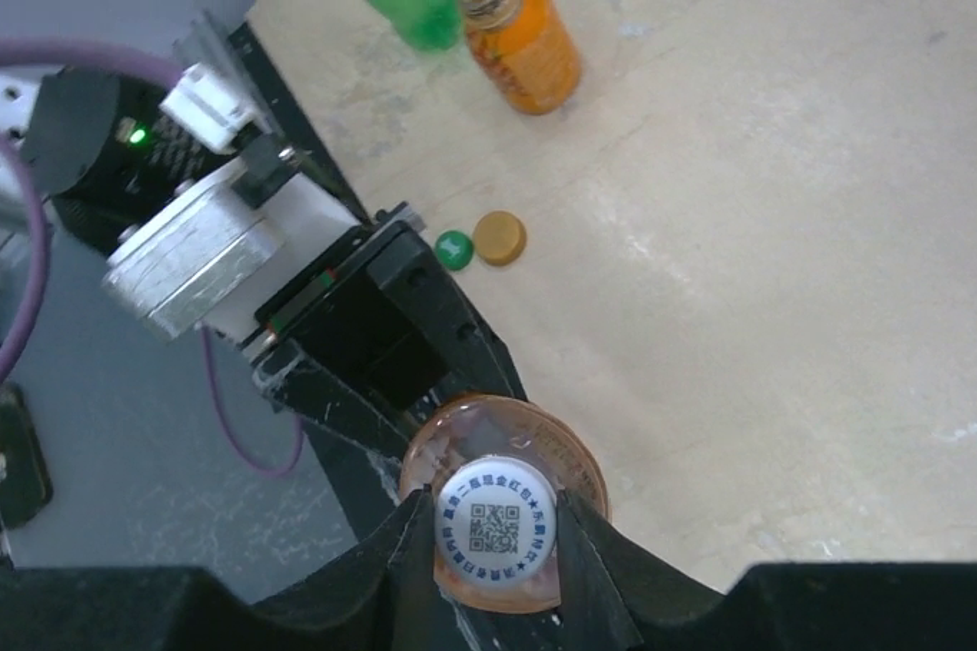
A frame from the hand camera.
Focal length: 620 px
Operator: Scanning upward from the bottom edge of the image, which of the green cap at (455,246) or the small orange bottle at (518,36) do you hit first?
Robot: The green cap
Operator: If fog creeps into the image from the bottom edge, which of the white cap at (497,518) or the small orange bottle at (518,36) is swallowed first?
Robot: The white cap
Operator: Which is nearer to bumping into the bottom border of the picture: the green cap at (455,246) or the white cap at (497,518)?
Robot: The white cap
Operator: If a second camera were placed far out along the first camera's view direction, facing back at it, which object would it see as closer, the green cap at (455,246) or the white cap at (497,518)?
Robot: The green cap
